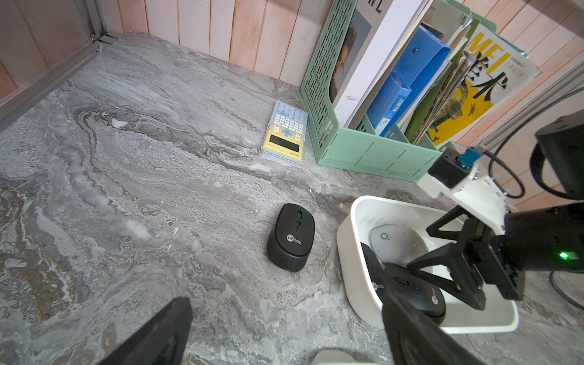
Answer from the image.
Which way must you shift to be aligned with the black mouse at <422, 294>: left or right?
My answer: right.

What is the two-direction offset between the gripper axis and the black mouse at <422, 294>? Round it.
You'd move 18 centimeters right and 15 centimeters down.

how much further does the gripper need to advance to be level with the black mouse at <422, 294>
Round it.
Still 12 centimeters.

